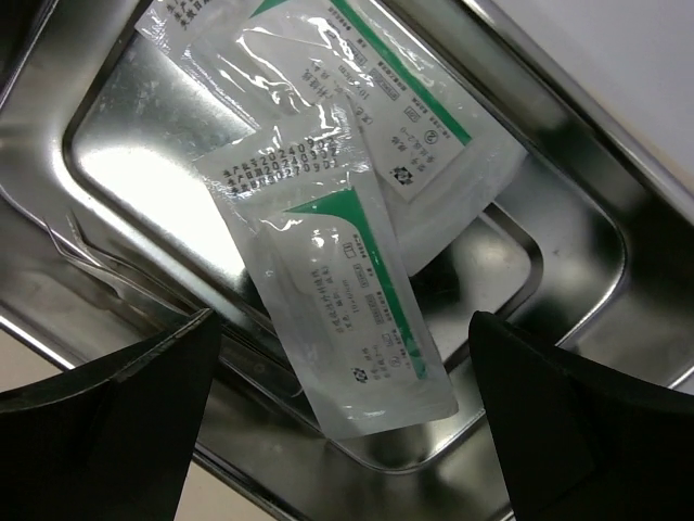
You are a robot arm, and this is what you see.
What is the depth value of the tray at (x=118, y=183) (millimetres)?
158
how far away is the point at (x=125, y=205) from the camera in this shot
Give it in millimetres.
160
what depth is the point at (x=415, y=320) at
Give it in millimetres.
156
